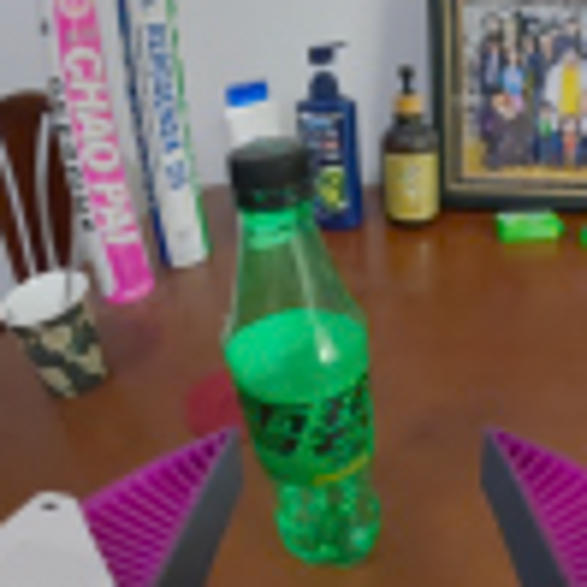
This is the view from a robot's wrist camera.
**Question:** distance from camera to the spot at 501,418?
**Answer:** About 37.3 centimetres.

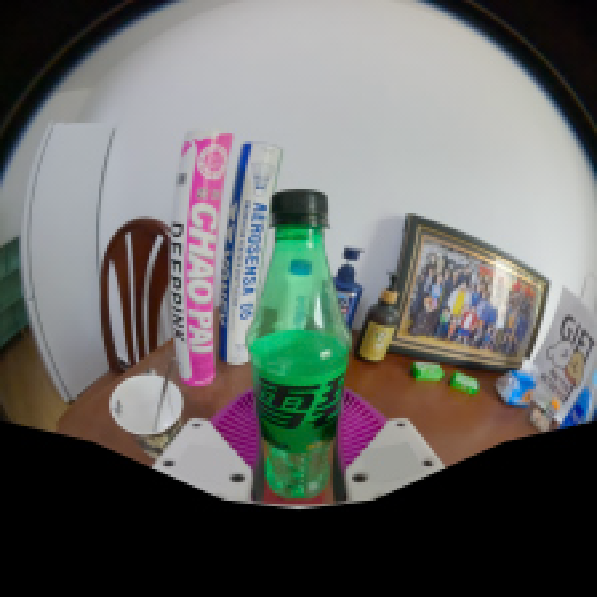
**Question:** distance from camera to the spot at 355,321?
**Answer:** About 64.8 centimetres.

